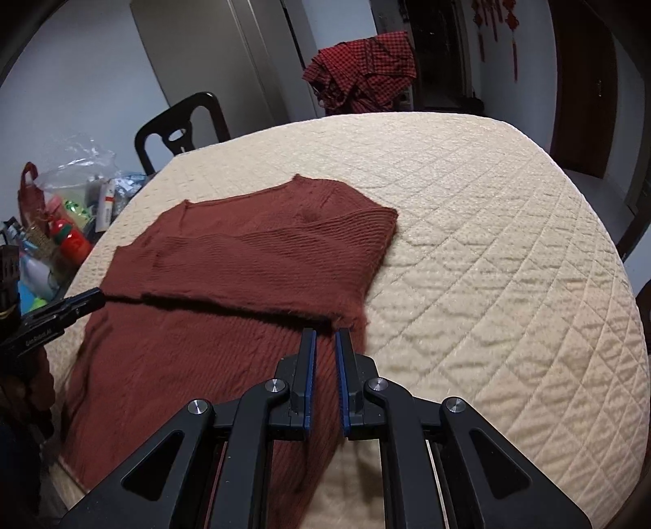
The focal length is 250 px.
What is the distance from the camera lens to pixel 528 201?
0.601ft

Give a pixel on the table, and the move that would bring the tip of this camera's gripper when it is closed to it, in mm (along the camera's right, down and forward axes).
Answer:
(488,285), offset (113, -28, 16)

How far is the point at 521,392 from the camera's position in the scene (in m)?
0.096

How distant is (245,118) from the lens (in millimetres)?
939

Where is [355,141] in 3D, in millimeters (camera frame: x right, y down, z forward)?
(49, -201, 342)

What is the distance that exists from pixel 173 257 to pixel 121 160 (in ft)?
3.444

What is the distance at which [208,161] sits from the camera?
0.470 meters

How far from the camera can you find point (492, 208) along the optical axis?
7.46 inches

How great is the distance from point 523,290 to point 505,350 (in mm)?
51

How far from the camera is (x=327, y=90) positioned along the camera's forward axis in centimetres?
81.8

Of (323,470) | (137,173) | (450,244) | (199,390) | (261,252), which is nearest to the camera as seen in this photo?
(323,470)

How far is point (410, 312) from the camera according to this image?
150 mm

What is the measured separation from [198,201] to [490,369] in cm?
40.5

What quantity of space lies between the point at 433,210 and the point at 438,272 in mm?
72

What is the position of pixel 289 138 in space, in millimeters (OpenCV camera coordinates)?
(-62, -255, 419)

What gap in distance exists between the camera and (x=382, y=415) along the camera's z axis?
6.7cm

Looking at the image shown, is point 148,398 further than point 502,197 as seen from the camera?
No

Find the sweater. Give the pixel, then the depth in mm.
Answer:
[204, 346], 162 mm

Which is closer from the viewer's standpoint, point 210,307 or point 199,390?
point 199,390
